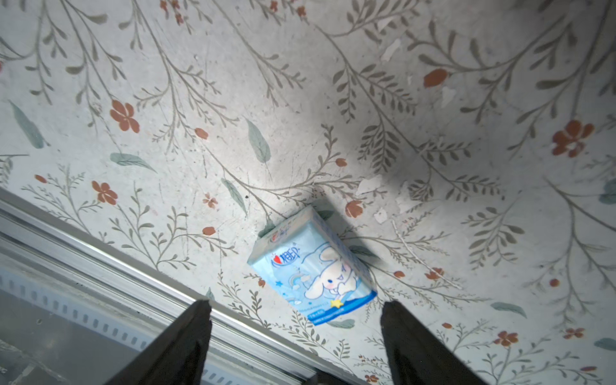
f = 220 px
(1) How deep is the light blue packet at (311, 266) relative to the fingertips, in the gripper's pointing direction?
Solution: Around 4 cm forward.
